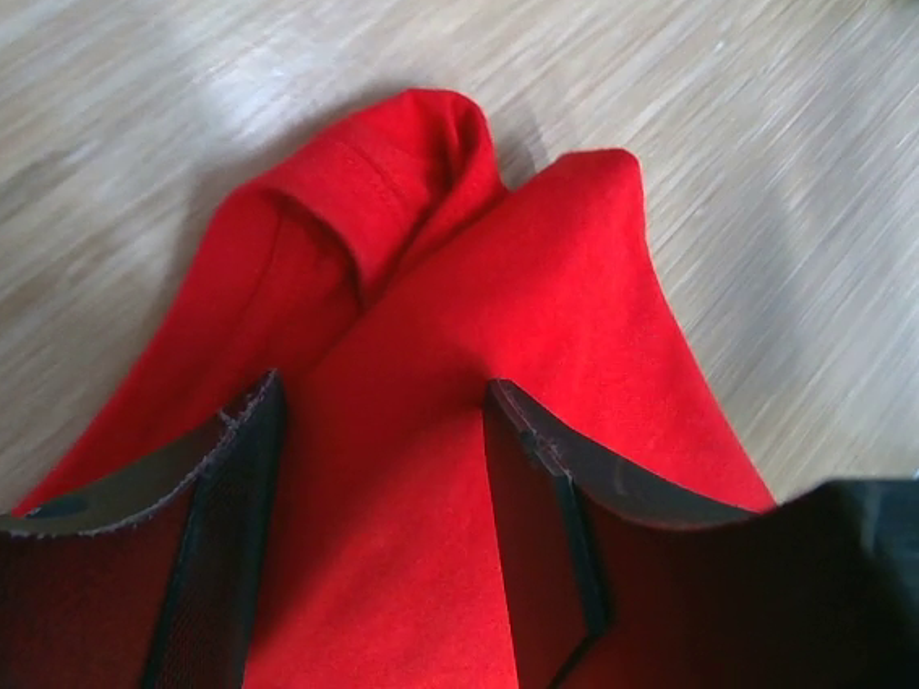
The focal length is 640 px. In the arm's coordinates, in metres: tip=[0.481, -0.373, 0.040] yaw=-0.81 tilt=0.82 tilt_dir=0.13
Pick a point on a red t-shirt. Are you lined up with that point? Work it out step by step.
Red t-shirt: at (376, 268)
Spot straight below the gripper: (387, 381)
Gap right in the picture ~ 0.000 m
Gap up in the picture ~ 0.026 m
Picture right, in the arm's axes = (cos(yaw), sin(yaw)) = (cos(-0.81), sin(-0.81)) = (0.689, -0.724)
Picture up, in the arm's axes = (-sin(yaw), cos(yaw)) = (0.724, 0.689)
Move = gap right * picture right + gap up * picture up = 0.000 * (0.689, -0.724) + 0.026 * (0.724, 0.689) = (0.019, 0.018) m
Target = tip + move = (0.481, -0.373) + (0.019, 0.018) = (0.500, -0.355) m
Distance to move = sqrt(0.019**2 + 0.018**2) = 0.026 m
Lined up (within 0.02 m)? 0.026 >= 0.02, so no
